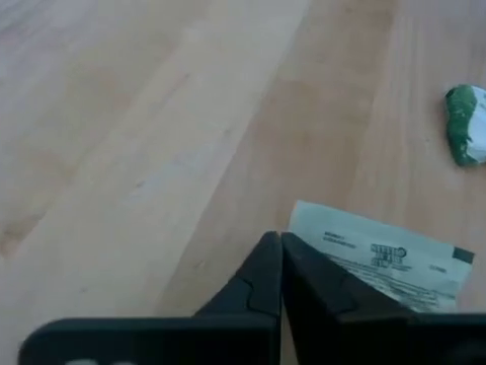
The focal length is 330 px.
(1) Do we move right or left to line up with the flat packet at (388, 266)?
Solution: right
